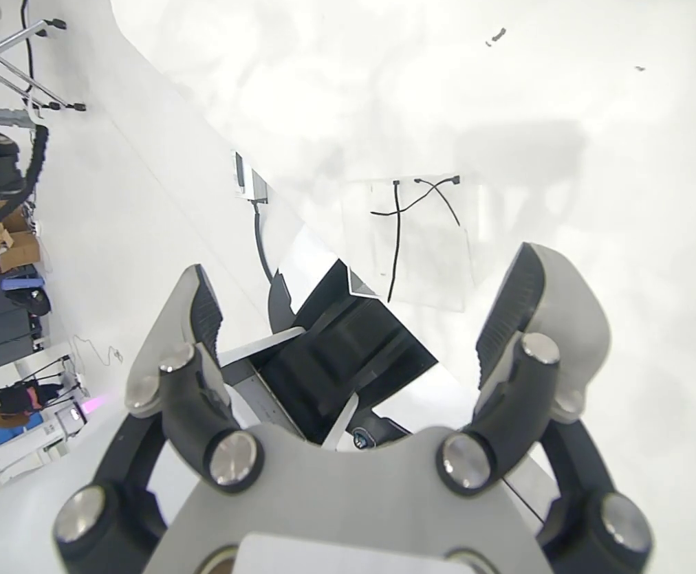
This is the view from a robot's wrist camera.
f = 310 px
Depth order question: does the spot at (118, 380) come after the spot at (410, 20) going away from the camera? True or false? true
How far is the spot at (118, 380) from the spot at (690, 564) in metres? approx. 3.831m
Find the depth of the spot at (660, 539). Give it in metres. approx. 0.231m
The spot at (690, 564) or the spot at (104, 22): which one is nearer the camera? the spot at (690, 564)
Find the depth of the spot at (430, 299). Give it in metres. approx. 0.263m
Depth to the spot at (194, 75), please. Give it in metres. approx. 0.324m
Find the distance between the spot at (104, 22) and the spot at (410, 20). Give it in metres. approx. 2.297m
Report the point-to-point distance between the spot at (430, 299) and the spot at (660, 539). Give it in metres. approx. 0.219m
